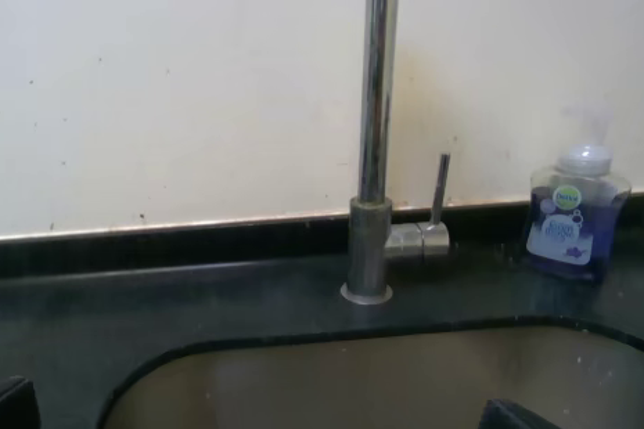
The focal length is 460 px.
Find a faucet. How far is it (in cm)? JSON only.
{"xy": [380, 241], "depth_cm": 41.4}
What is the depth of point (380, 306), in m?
0.430
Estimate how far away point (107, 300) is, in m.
0.461
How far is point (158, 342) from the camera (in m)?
0.396
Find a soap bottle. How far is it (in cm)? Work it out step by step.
Location: (580, 194)
Endpoints: (568, 277), (586, 146)
Apparent size = √((586 − 568)² + (277 − 146)²) = 132 px
True size ≈ 13.1 cm
Depth = focal length × true size / apparent size = 460 × 13.1 / 132 = 45.7 cm
